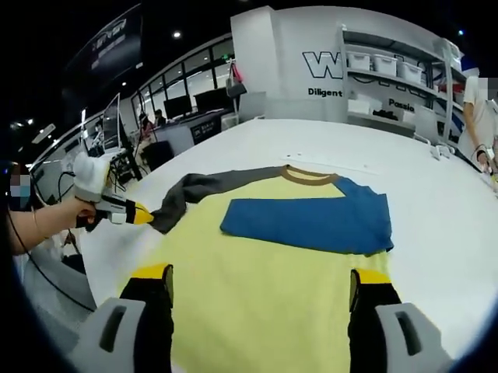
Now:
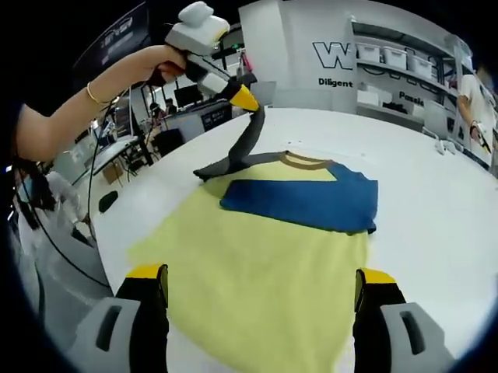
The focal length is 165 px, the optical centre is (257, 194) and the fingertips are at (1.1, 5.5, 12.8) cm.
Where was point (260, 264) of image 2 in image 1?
[271, 298]
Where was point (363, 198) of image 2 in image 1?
[375, 215]
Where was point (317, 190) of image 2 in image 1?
[325, 208]
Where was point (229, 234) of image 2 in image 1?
[233, 264]
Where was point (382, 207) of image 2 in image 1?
[393, 223]
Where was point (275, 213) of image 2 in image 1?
[283, 237]
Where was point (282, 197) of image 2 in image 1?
[289, 218]
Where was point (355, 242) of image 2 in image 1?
[375, 263]
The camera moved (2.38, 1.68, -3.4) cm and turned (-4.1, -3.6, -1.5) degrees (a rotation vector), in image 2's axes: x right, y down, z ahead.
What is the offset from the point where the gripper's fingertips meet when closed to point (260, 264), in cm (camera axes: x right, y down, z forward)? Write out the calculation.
In image 1: (271, 298)
Lens distortion: too large to triangulate
Estimated depth ~ 20.5 cm
Right of the camera ~ 0.3 cm
Down from the camera ~ 9.3 cm
From the fingertips = (right, down, depth) - fingertips = (0.3, 9.3, 20.5) - (1.1, 5.5, 12.8) = (-0.8, 3.8, 7.7) cm
Between the fingers? no
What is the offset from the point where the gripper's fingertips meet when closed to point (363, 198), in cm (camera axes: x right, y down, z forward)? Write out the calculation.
In image 1: (375, 215)
Lens distortion: too large to triangulate
Estimated depth ~ 25.2 cm
Right of the camera ~ 19.1 cm
Down from the camera ~ 0.7 cm
From the fingertips = (right, down, depth) - fingertips = (19.1, 0.7, 25.2) - (1.1, 5.5, 12.8) = (18.0, -4.8, 12.4) cm
Between the fingers? no
